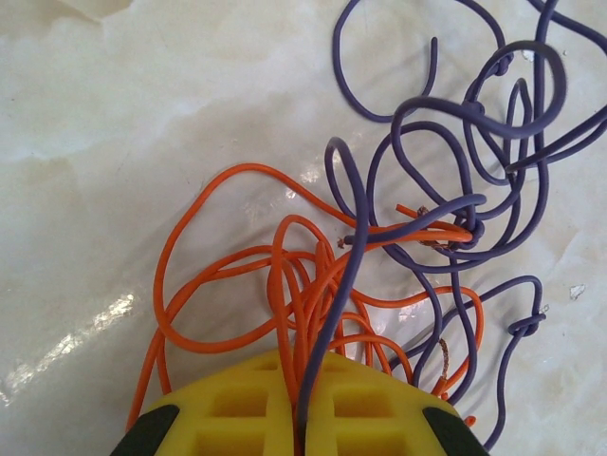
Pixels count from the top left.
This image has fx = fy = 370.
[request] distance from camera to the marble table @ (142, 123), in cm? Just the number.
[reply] 8.9
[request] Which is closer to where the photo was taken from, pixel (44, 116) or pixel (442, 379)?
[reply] pixel (44, 116)
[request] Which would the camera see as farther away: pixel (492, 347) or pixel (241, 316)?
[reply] pixel (492, 347)
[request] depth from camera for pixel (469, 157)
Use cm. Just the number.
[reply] 11.4
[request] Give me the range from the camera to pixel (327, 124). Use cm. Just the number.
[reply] 10.2
